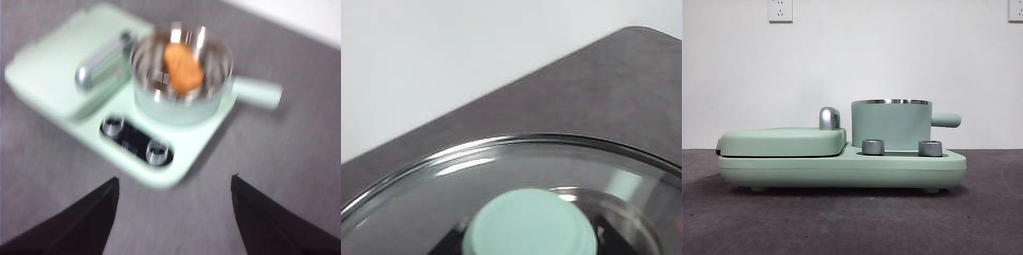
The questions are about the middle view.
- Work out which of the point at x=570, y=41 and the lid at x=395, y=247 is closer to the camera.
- The lid at x=395, y=247
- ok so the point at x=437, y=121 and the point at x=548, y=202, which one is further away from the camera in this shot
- The point at x=437, y=121
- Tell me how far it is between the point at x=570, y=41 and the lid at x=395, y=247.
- 86.3 cm
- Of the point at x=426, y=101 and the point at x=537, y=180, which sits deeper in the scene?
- The point at x=426, y=101
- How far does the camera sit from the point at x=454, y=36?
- 76.5 cm
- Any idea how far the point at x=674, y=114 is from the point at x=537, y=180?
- 70.9 cm
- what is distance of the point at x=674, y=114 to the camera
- 82.5 cm
